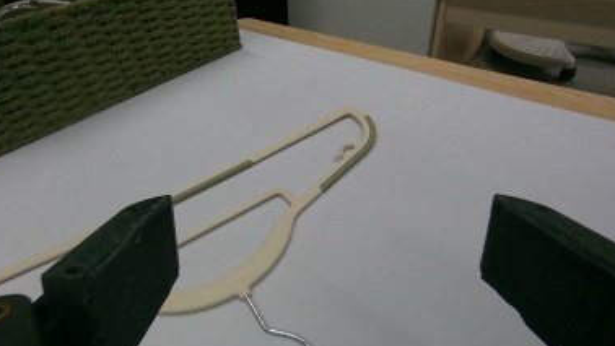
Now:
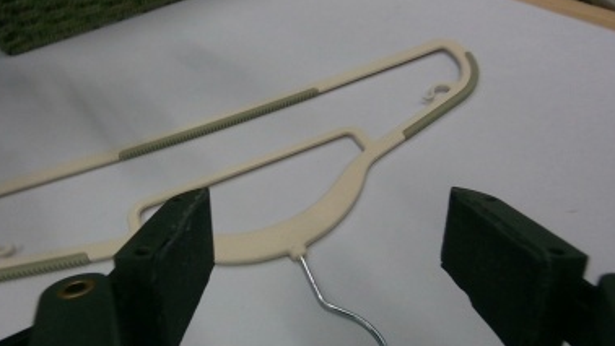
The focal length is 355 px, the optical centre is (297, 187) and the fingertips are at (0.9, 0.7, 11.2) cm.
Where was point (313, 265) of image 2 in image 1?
[257, 302]
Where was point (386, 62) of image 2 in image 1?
[305, 131]
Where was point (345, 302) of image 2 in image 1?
[283, 326]
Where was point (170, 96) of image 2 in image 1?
[126, 183]
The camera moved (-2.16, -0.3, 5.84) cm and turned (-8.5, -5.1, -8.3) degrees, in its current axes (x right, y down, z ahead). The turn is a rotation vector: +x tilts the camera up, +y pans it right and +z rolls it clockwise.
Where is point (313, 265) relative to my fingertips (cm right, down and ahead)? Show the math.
Match in image 1: (257, 302)
Lens distortion: small
Without the rotation = (257, 302) rotated by (8.5, 5.1, 8.3) degrees = (278, 241)
Parallax in x = 278 − 313 = -35 px
Pixels from centre = 278 − 297 = -19 px
Depth = (focal length × move right − pixels from centre × move ahead) ÷ parallax = (355 × (-2.16) − (-19) × 5.84) ÷ (-35) = (-766.8 − (-110.96)) ÷ (-35) = -655.84 ÷ (-35) = 18.7 cm
Right of the camera = (x − centre x) × depth ÷ focal length = (313 − 297) × 18.7 ÷ 355 = 0.8 cm
Down from the camera = (y − centre y) × depth ÷ focal length = (265 − 187) × 18.7 ÷ 355 = 4.1 cm
Offset = (right, down, depth) − fingertips = (0.8, 4.1, 18.7) − (0.9, 0.7, 11.2) = (-0.1, 3.4, 7.5) cm
Between the fingers? no
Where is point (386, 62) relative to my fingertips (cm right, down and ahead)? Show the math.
Match in image 1: (305, 131)
Lens distortion: small
Without the rotation = (305, 131) rotated by (8.5, 5.1, 8.3) degrees = (350, 79)
Parallax in x = 350 − 386 = -36 px
Pixels from centre = 350 − 297 = 53 px
Depth = (focal length × move right − pixels from centre × move ahead) ÷ parallax = (355 × (-2.16) − 53 × 5.84) ÷ (-36) = (-766.8 − 309.52) ÷ (-36) = -1076.32 ÷ (-36) = 29.9 cm
Right of the camera ≈ 7.6 cm
Down from the camera ≈ -10.7 cm
Offset = (right, down, depth) − fingertips = (7.6, -10.7, 29.9) − (0.9, 0.7, 11.2) = (6.7, -11.4, 18.7) cm
Between the fingers? no
